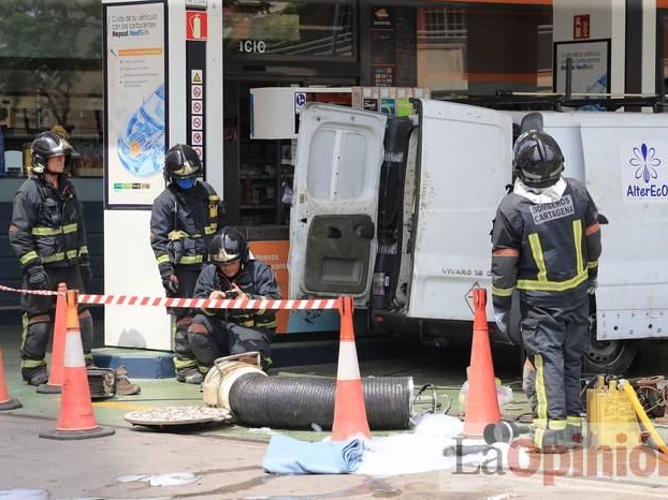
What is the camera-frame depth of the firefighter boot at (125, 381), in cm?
1097.7
